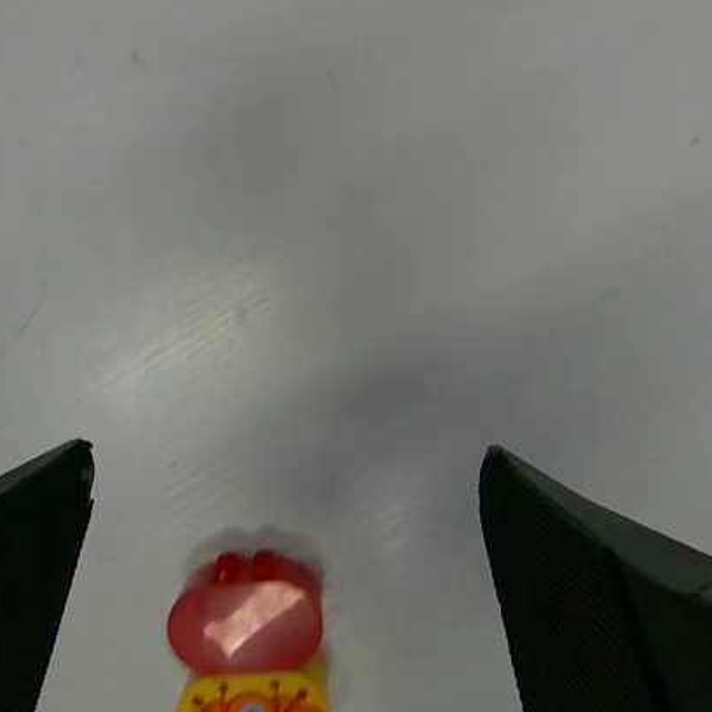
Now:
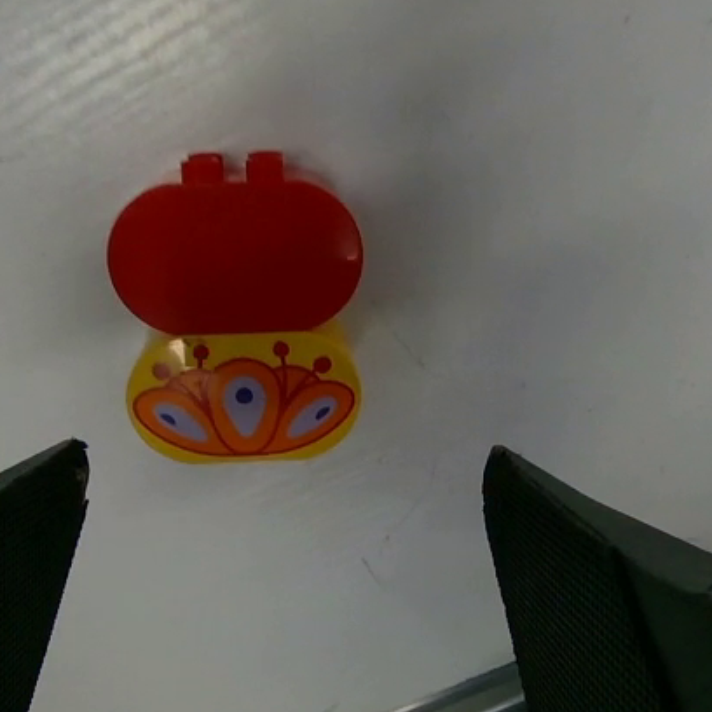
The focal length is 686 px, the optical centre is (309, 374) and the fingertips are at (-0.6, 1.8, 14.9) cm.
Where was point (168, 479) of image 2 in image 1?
out of view
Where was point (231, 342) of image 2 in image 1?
[242, 680]
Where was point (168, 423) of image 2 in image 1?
out of view
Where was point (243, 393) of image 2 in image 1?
out of view
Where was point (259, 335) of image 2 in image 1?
[260, 674]
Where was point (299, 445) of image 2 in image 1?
out of view
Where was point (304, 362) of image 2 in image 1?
[290, 692]
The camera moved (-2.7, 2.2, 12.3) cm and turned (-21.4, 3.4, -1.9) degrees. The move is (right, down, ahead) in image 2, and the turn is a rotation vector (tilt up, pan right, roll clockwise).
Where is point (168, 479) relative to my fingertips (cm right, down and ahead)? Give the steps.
In image 1: out of view, so can't triangulate
Depth by eye ≈ 22.9 cm
Right of the camera = (x − centre x) × depth / focal length = (168 − 309) × 22.9 / 686 = -4.7 cm
Down from the camera = (y − centre y) × depth / focal length = (479 − 374) × 22.9 / 686 = 3.5 cm
From the fingertips = (right, down, depth) − fingertips = (-4.7, 3.5, 22.9) − (-0.6, 1.8, 14.9) = (-4.1, 1.7, 8.0) cm
Is that point where the fingertips would close? no
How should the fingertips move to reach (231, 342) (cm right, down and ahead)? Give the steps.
In image 1: (242, 680)
Lens distortion: small
Corrected for the turn = (242, 680) rotated by (21.4, -3.4, 1.9) degrees = (202, 404)
Disparity in y = 404 − 342 = 62 px
Pixels from centre = 404 − 374 = 30 px
Depth = (focal length × move down − pixels from centre × move ahead) / disparity = (686 × 2.2 − 30 × 12.3) / 62 = (1509.2 − 369) / 62 = 1140.2 / 62 = 18.4 cm
Right of the camera = (x − centre x) × depth / focal length = (231 − 309) × 18.4 / 686 = -2.1 cm
Down from the camera = (y − centre y) × depth / focal length = (342 − 374) × 18.4 / 686 = -0.9 cm
From the fingertips = (right, down, depth) − fingertips = (-2.1, -0.9, 18.4) − (-0.6, 1.8, 14.9) = (-1.5, -2.7, 3.5) cm
Is that point where the fingertips would close? no
